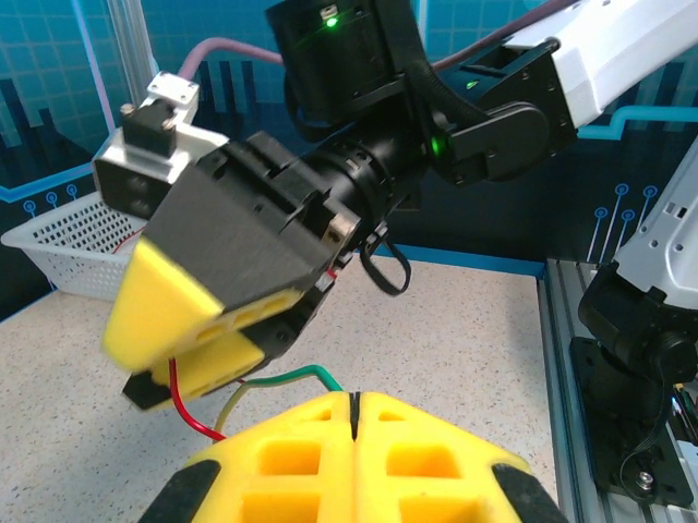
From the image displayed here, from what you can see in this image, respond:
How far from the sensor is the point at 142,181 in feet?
0.651

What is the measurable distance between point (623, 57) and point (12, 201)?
728mm

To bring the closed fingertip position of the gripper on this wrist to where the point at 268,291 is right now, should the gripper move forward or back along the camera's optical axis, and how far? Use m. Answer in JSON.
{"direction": "forward", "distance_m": 0.041}

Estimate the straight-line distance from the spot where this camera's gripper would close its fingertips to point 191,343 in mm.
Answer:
69

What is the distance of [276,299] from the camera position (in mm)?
143

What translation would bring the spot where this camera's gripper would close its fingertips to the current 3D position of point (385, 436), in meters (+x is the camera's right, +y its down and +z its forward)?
(0.005, -0.005, -0.022)

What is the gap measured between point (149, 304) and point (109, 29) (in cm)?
77.8

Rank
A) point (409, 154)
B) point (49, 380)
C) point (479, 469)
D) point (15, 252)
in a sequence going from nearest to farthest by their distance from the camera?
1. point (479, 469)
2. point (409, 154)
3. point (49, 380)
4. point (15, 252)

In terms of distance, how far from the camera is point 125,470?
0.378m

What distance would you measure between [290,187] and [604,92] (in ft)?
0.603

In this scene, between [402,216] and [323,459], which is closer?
[323,459]

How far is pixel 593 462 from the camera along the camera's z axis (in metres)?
0.365

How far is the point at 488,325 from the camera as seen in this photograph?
1.792 feet

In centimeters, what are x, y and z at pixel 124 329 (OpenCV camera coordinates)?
(-6.9, 2.1, 13.0)

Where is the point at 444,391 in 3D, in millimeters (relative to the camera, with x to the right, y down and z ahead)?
(101, 139, 449)

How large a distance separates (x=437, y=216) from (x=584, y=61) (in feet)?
1.672

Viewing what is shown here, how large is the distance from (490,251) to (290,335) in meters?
0.575

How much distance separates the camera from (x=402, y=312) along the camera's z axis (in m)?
0.577

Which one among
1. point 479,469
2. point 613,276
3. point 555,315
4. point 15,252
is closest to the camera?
point 479,469

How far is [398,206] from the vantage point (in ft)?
0.784

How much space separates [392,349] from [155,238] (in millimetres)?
413

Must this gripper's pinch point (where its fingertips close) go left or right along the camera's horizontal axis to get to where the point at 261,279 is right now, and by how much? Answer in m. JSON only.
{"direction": "left", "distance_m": 0.029}

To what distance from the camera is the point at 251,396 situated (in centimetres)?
45.3

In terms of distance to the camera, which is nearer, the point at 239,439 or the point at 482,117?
the point at 239,439

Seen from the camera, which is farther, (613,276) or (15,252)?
(15,252)

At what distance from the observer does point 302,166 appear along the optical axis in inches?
6.76

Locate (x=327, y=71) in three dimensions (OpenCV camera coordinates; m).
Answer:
(-0.010, -0.089, 0.198)
